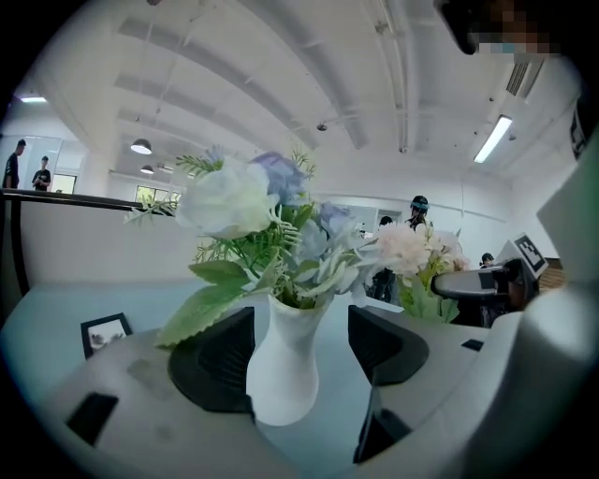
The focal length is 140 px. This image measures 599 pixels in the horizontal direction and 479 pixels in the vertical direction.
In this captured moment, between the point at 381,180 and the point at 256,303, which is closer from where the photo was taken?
the point at 256,303

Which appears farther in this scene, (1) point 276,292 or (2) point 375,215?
(2) point 375,215

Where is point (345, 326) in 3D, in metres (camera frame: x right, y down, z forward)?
(0.131, 0.272, 0.388)

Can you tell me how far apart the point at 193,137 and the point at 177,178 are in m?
1.826

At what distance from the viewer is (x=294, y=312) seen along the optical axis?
10.3 cm

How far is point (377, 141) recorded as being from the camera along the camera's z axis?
2974 millimetres

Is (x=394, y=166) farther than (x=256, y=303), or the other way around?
(x=394, y=166)

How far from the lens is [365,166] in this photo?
3.439 meters

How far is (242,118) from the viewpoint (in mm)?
2967

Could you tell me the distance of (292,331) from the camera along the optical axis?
10.7 cm

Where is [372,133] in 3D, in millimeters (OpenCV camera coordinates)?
(1684, -2581, 2758)

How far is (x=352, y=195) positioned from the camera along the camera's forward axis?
3.656m

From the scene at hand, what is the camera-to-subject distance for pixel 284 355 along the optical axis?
0.108m

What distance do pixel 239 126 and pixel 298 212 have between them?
196.43 inches

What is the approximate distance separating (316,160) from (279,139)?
136.6 cm

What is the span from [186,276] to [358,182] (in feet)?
13.279

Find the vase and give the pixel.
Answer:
(281, 374)

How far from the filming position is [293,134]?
133.68 inches
